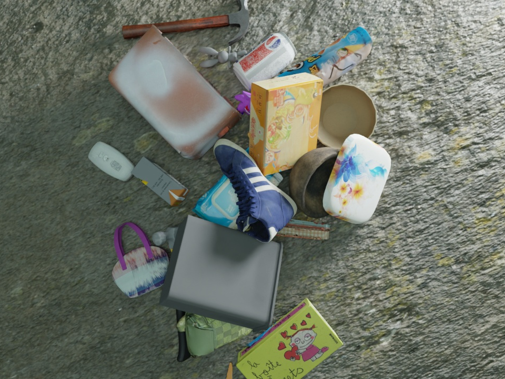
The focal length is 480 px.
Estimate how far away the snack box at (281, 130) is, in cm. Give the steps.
Edges: (283, 76), (283, 171)
True size across the line of sight ~ 20.5 cm
Size in pixels = 171 - 76 = 95 px
Distance from the camera = focal length * true size / size in pixels = 480 * 20.5 / 95 = 103.6 cm
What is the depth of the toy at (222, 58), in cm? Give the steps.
Edges: (201, 52), (246, 50)
True size across the line of sight ~ 10.7 cm
Size in pixels = sqrt((246 - 201)**2 + (52 - 50)**2) = 45 px
Distance from the camera = focal length * true size / size in pixels = 480 * 10.7 / 45 = 114.1 cm
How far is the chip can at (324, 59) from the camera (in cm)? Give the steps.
Edges: (279, 77), (362, 26)
True size across the line of sight ~ 22.2 cm
Size in pixels = sqrt((362 - 279)**2 + (77 - 26)**2) = 97 px
Distance from the camera = focal length * true size / size in pixels = 480 * 22.2 / 97 = 109.9 cm
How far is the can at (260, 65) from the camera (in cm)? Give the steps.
Edges: (239, 81), (291, 41)
True size across the line of sight ~ 15.0 cm
Size in pixels = sqrt((291 - 239)**2 + (81 - 41)**2) = 66 px
Distance from the camera = focal length * true size / size in pixels = 480 * 15.0 / 66 = 109.1 cm
